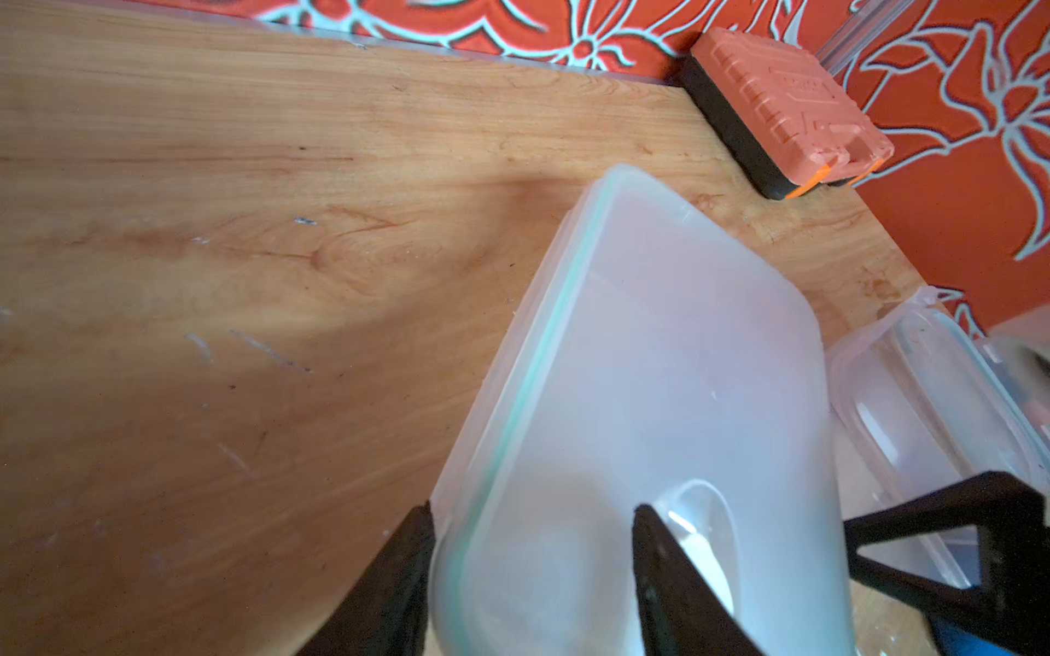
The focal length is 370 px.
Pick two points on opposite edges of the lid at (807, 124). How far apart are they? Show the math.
Actual size ~ 23.6 cm
Endpoints: (721, 27), (856, 180)
Apparent size = sqrt((856 - 721)**2 + (180 - 27)**2) = 204 px
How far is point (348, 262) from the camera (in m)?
0.182
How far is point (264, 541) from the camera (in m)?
0.127
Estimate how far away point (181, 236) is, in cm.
15.7
